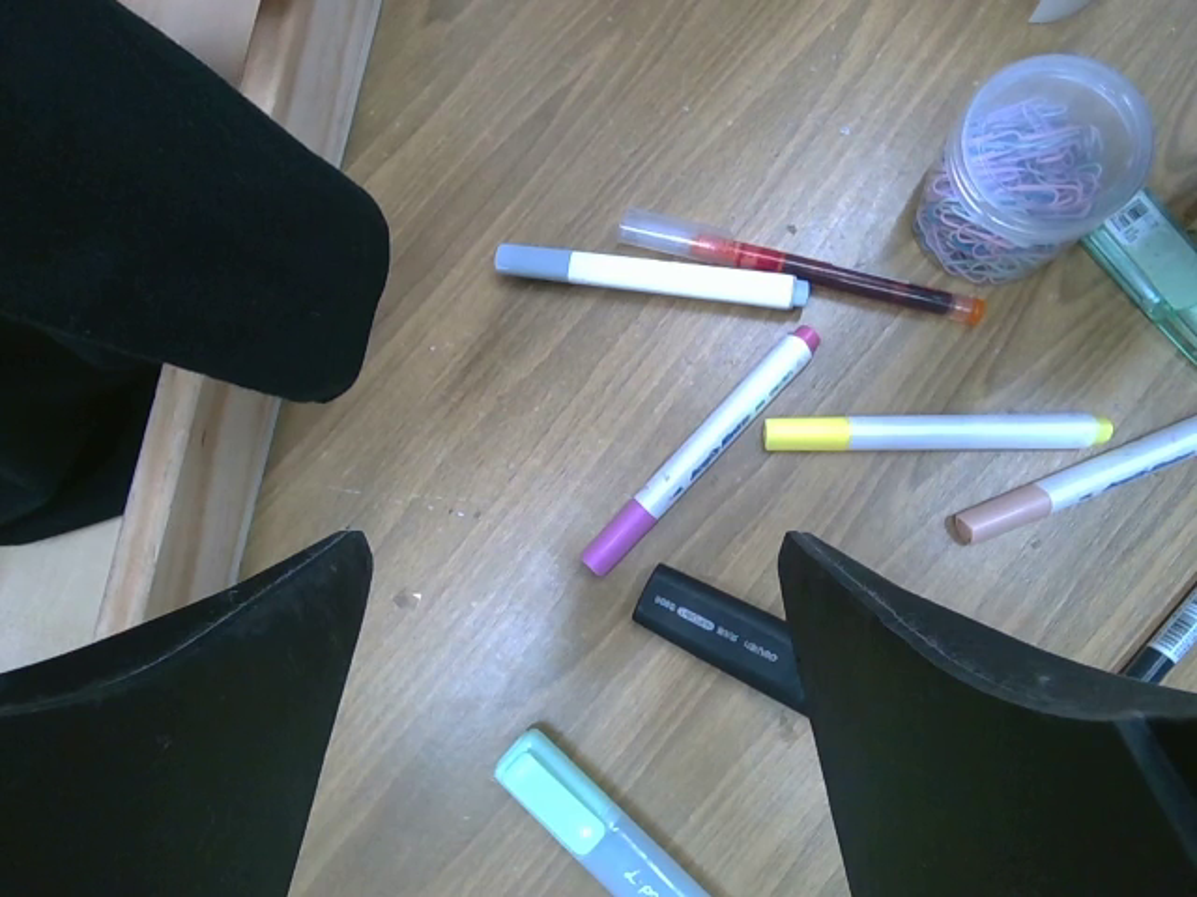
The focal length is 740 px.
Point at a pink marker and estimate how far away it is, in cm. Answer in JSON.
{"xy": [792, 354], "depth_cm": 27.3}
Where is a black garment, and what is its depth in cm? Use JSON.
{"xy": [176, 232], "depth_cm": 14.5}
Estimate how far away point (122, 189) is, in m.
0.132
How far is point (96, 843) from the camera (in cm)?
7.1
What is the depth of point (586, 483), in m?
0.287
